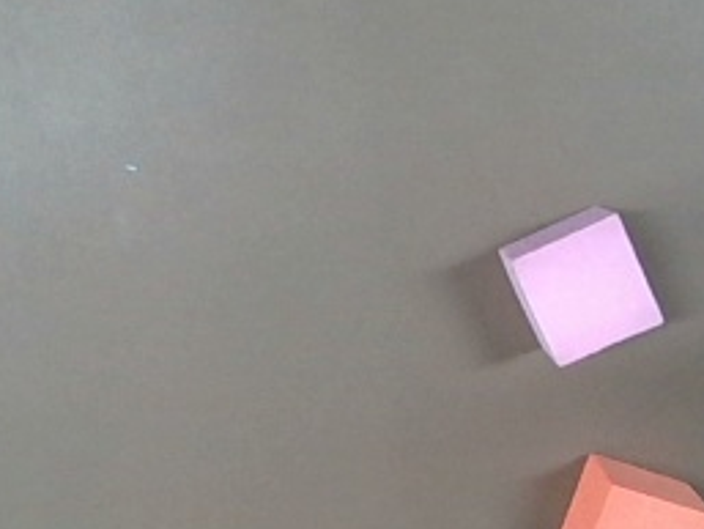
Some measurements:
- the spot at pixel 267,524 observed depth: 63.3 cm
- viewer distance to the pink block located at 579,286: 55.1 cm
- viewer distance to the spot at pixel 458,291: 61.4 cm
